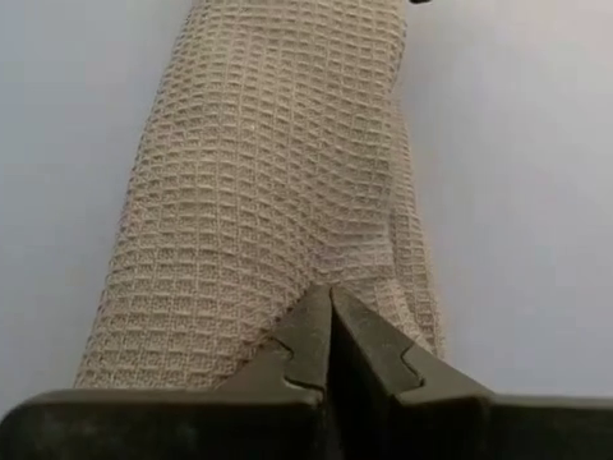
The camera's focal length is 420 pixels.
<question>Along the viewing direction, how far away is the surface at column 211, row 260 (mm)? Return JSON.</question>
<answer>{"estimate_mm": 94}</answer>
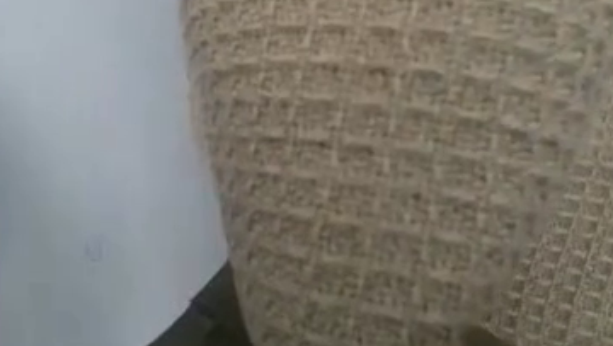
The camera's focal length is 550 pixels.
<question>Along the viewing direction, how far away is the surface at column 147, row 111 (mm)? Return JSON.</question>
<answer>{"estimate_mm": 130}</answer>
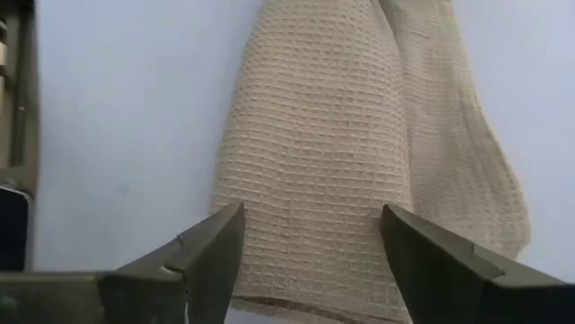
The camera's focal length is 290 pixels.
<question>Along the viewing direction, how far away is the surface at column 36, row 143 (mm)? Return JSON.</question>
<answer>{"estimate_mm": 149}</answer>
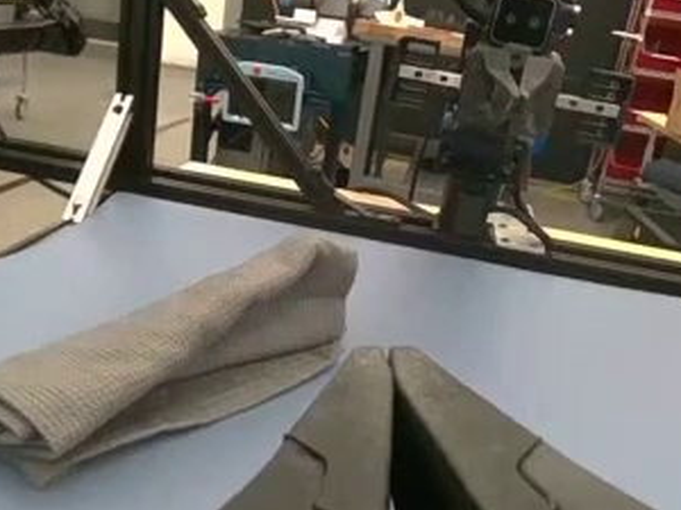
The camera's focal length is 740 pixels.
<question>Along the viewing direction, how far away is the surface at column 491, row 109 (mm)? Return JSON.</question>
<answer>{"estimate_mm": 568}</answer>
